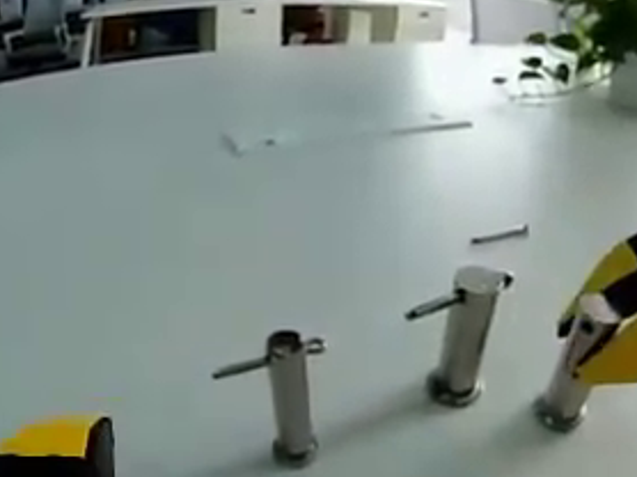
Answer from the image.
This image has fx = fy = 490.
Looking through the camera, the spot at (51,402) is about 20.0cm away.
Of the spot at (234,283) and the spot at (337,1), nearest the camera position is the spot at (234,283).
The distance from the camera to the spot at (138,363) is 22.7cm.
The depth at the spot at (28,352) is 22.6cm.
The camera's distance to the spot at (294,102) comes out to 62.5cm.
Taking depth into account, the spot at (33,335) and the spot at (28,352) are 1.3cm apart.
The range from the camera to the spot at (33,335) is 23.7cm.
